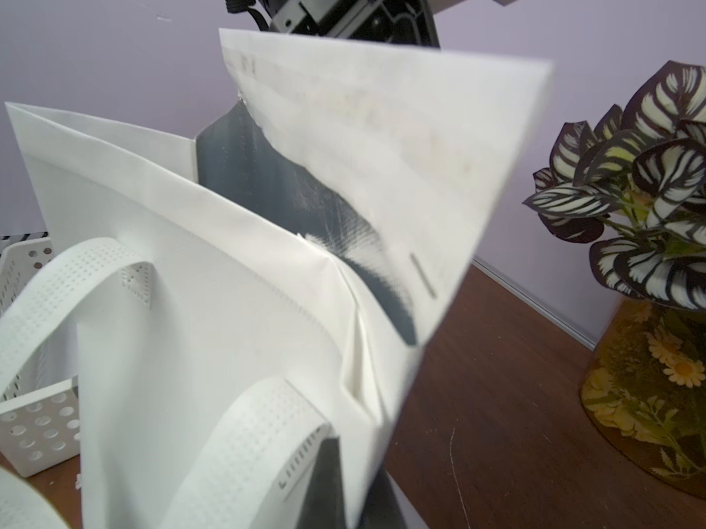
Prompt: For point (68, 392) and point (591, 312), which is farther from the camera?
Response: point (591, 312)

Prompt: For point (263, 484) and point (677, 514), which is farther from the camera?
Response: point (677, 514)

Prompt: For point (373, 395) and point (77, 255), which is farther from the camera?
Response: point (77, 255)

Prompt: So how far is point (591, 312) from point (677, 514)? (Unit: inches) Just the number.
Response: 9.2

